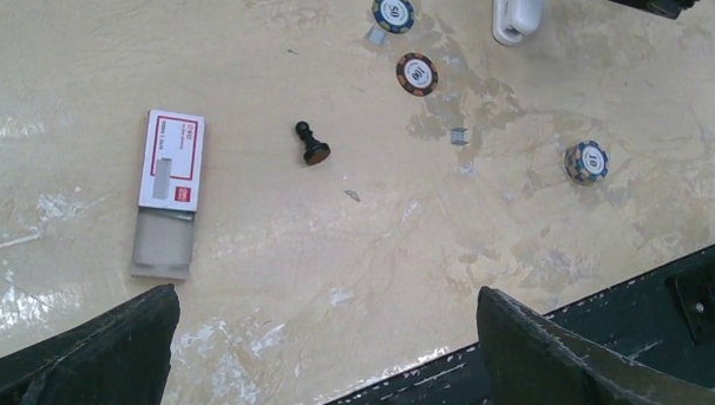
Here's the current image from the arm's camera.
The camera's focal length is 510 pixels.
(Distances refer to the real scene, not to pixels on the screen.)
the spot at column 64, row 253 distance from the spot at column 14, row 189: 5 centimeters
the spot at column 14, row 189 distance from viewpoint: 31 centimeters
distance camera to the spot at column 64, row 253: 32 centimeters
